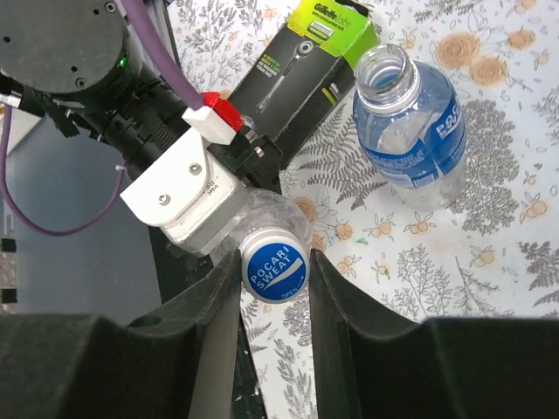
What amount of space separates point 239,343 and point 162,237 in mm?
431

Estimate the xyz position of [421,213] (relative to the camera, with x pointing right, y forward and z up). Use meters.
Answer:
(0.141, 0.340, 0.000)

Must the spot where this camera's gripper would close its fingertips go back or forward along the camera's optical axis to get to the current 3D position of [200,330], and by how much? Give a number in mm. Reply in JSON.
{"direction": "back", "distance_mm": 82}

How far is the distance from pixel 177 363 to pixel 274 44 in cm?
41.5

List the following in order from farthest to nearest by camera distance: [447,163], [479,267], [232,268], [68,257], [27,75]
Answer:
[68,257], [479,267], [447,163], [27,75], [232,268]

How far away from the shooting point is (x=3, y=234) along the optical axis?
738mm

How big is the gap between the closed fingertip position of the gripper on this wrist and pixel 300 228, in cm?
3.7

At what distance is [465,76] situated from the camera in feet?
1.125

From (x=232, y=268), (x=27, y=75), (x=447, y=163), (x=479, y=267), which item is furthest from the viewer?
(x=479, y=267)

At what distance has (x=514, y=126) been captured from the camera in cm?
31.5

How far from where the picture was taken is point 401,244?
343 mm

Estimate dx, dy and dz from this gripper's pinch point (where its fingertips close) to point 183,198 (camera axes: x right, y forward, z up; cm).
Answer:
(-4.2, 0.5, 2.6)

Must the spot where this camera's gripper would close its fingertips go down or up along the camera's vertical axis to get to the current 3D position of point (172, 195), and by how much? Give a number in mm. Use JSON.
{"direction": "up", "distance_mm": 27}

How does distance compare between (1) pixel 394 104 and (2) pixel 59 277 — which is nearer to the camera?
(1) pixel 394 104

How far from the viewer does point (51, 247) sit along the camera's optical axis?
646mm

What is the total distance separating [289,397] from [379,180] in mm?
254

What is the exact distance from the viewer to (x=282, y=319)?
39.0 centimetres

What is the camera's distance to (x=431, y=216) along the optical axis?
334 mm

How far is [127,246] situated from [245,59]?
338 mm

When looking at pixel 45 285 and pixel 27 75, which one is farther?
pixel 45 285

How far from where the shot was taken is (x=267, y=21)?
48.5cm

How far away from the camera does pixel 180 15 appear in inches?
23.04

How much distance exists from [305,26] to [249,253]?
13.35 inches

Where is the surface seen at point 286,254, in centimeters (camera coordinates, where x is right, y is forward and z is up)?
(0.3, 14.0, -1.7)

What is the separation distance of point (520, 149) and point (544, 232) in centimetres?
7.7

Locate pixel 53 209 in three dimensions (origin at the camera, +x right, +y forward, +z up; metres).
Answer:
(-0.444, 0.667, 0.008)

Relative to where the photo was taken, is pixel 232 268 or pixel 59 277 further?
pixel 59 277
